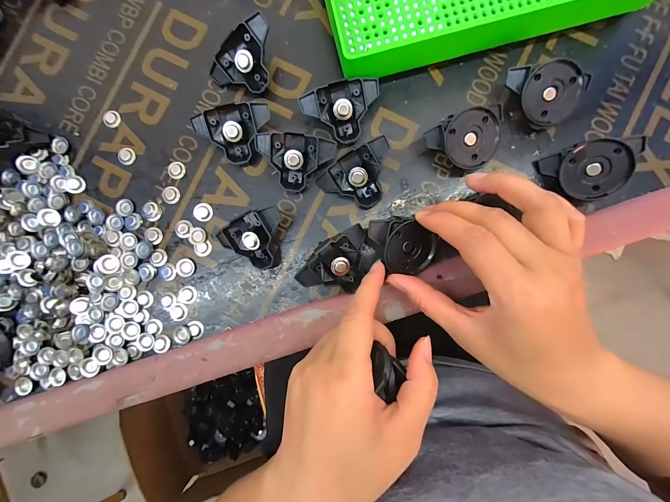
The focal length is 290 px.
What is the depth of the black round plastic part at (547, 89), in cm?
21.7
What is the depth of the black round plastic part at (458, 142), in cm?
22.1
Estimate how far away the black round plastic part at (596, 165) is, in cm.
21.3
